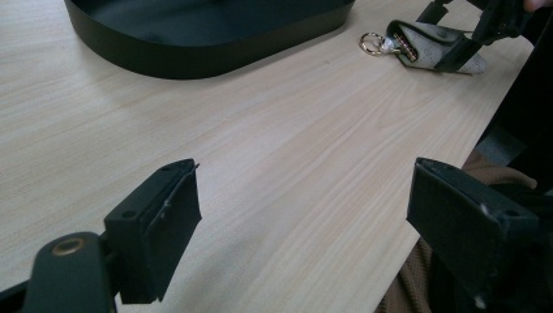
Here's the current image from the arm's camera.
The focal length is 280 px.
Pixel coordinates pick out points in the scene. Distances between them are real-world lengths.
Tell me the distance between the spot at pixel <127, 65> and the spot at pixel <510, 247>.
22.2cm.
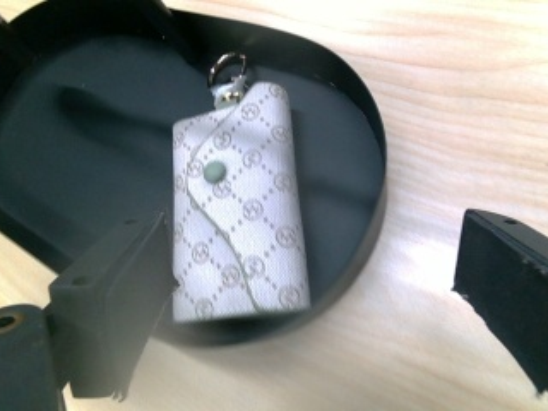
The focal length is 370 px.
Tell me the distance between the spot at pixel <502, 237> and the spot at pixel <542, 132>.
10.6cm.
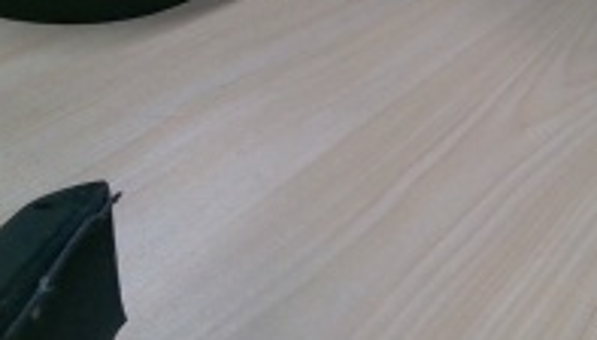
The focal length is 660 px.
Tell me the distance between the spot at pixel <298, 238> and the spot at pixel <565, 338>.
8.6cm.
